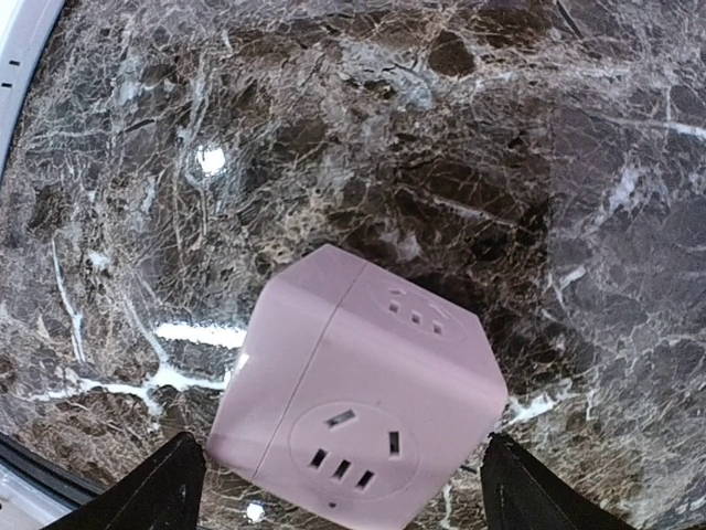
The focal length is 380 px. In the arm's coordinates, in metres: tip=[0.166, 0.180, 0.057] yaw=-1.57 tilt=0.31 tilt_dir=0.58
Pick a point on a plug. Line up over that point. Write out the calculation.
Plug: at (359, 425)
Where the gripper would land: (344, 458)
Error right in the picture ≈ 0.006 m
Error up in the picture ≈ 0.020 m
Picture right, in the arm's axes = (cos(yaw), sin(yaw)) = (cos(-1.57), sin(-1.57)) = (0.001, -1.000)
Picture up, in the arm's axes = (-sin(yaw), cos(yaw)) = (1.000, 0.001)
Move = error right × picture right + error up × picture up = 0.006 × (0.001, -1.000) + 0.020 × (1.000, 0.001) = (0.020, -0.006) m
Target = tip + move = (0.166, 0.180) + (0.020, -0.006) = (0.186, 0.174) m
Distance to move = √(0.020² + (-0.006)²) = 0.021 m
Lined up already (within 0.02 m)? 0.021 ≥ 0.02, so no
